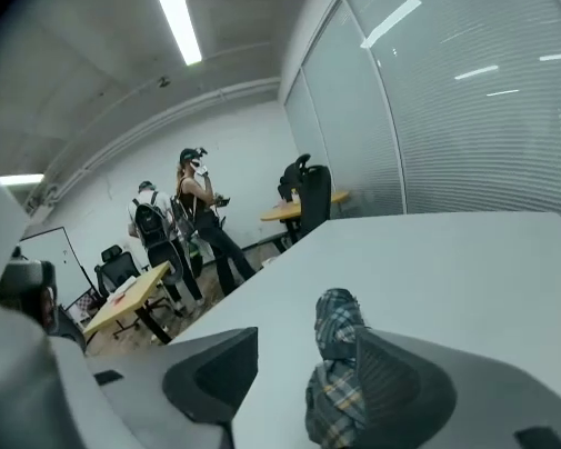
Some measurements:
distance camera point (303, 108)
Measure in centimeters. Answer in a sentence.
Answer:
The z-distance from the camera to point (303, 108) is 202.4 cm.
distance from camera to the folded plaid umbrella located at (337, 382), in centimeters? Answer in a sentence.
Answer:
From where the picture was taken, the folded plaid umbrella located at (337, 382) is about 10.5 cm away.
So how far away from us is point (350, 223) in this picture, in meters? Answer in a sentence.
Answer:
The distance between the lens and point (350, 223) is 0.655 m.
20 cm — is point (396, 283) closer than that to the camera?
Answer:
No
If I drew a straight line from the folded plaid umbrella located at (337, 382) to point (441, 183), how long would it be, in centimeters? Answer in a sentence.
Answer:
The distance of the folded plaid umbrella located at (337, 382) from point (441, 183) is about 106.5 cm.
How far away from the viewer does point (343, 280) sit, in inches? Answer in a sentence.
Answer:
In this image, the depth of point (343, 280) is roughly 13.3 in.
